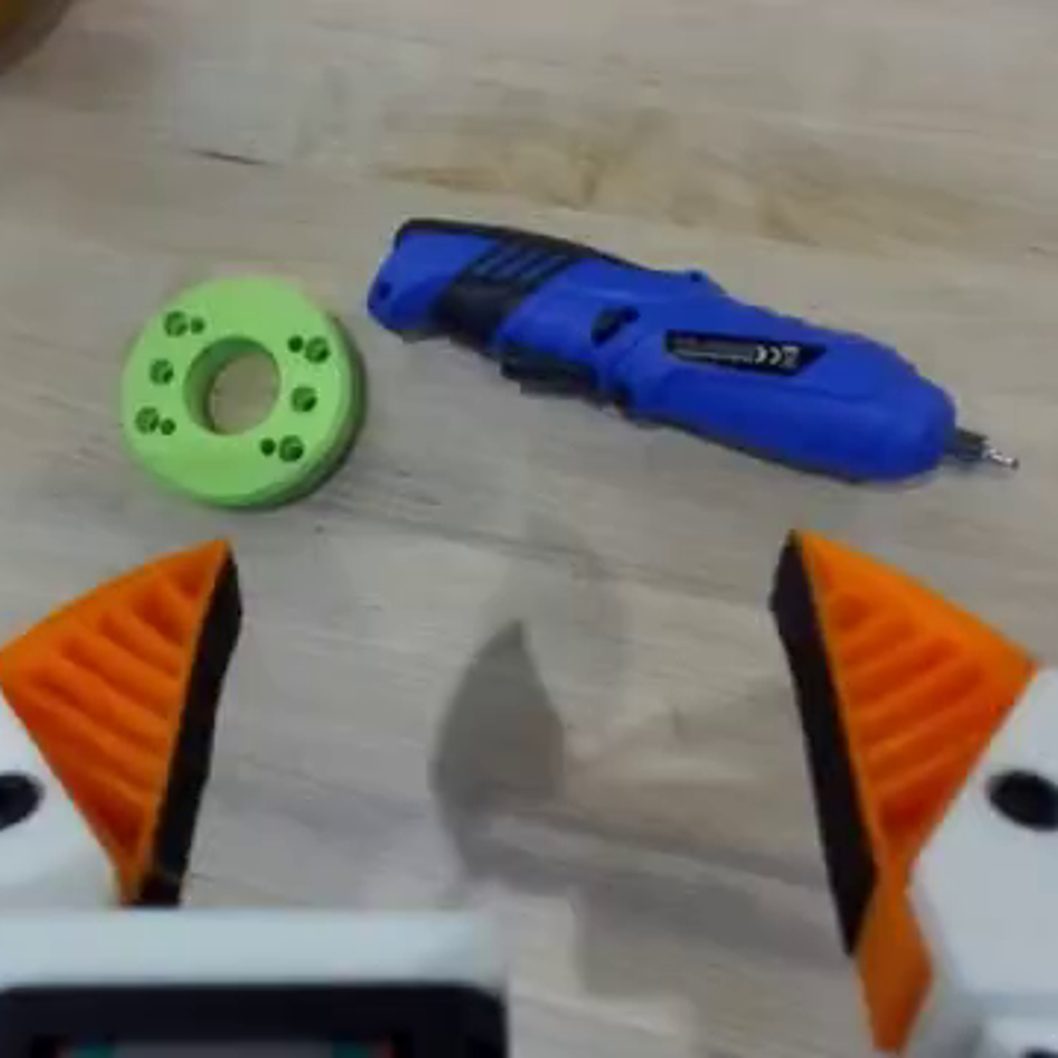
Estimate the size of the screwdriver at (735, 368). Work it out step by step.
True size ≈ 21.9 cm
Endpoints: (383, 260), (985, 445)
Size in the image = sqrt((985 - 383)^2 + (445 - 260)^2) = 630 px
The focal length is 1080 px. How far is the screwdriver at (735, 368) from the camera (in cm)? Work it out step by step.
Distance from the camera = focal length * true size / size in the image = 1080 * 21.9 / 630 = 37.5 cm
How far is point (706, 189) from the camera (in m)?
0.411
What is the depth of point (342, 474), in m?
0.410
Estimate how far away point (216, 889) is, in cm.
38.9
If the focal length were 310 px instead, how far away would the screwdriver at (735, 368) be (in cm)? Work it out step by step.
Distance from the camera = focal length * true size / size in the image = 310 * 21.9 / 630 = 10.8 cm
